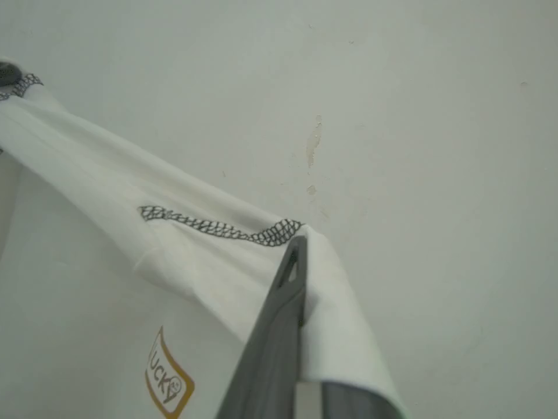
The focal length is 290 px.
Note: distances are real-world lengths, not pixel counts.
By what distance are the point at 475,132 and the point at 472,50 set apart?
0.371ft

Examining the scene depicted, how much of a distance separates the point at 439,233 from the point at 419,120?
0.155 m

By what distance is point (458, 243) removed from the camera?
35.2 centimetres

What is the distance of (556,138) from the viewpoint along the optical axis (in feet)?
1.063

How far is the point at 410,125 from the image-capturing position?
375mm

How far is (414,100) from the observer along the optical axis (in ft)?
1.227

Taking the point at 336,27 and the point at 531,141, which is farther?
the point at 336,27

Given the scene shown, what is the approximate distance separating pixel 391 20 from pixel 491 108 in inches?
7.23

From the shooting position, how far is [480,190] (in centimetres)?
35.0

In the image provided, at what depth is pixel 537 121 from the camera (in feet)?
1.085

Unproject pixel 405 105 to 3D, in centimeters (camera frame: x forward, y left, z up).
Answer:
(37.7, -17.4, 14.4)

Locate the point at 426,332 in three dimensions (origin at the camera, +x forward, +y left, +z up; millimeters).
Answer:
(350, -189, -159)

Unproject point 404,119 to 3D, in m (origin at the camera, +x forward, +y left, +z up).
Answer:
(0.377, -0.173, 0.124)

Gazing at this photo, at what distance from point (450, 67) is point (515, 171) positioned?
16.4 centimetres

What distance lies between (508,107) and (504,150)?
0.058 m

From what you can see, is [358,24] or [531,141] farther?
[358,24]

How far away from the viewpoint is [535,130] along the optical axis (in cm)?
33.1

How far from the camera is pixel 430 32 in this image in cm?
36.6

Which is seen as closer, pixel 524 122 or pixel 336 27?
pixel 524 122

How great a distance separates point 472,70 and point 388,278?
302mm

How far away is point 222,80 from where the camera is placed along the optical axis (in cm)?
40.7
